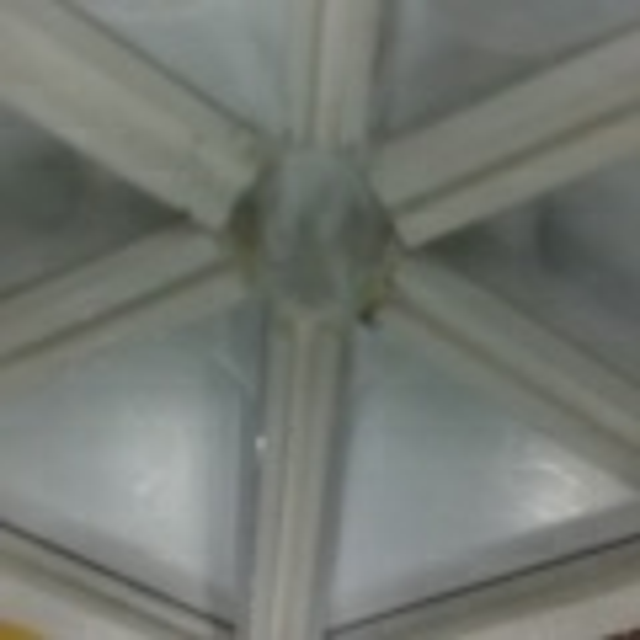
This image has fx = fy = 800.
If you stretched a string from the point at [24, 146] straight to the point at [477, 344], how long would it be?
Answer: 5.5 cm
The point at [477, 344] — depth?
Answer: 9.2 cm
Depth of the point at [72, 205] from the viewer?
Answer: 9.4 cm
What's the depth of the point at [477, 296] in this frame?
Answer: 9.5 cm
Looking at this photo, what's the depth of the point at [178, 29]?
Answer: 8.4 cm
